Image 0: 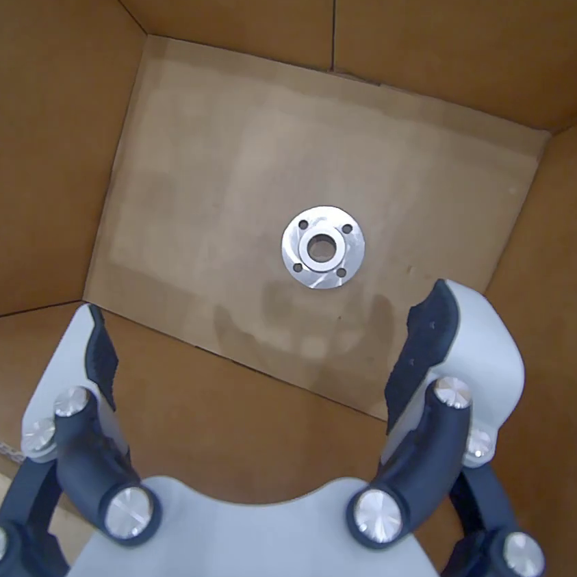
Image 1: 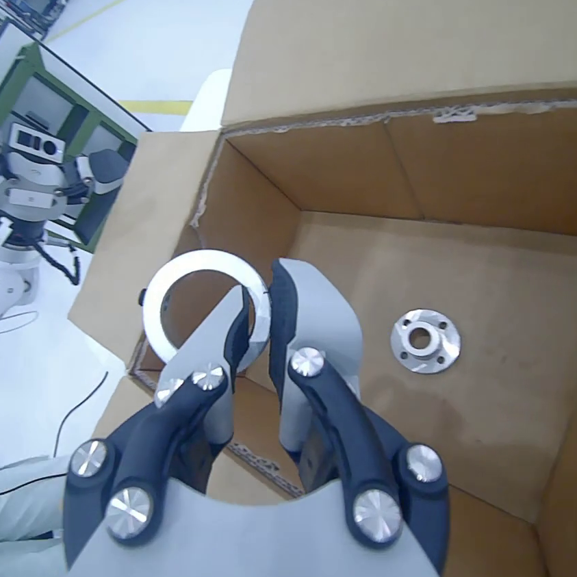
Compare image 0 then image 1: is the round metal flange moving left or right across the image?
Right.
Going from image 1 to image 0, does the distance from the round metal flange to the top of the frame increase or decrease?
Decrease.
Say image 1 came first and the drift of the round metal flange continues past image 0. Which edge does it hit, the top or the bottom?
The top.
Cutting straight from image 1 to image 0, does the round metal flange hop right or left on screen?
Left.
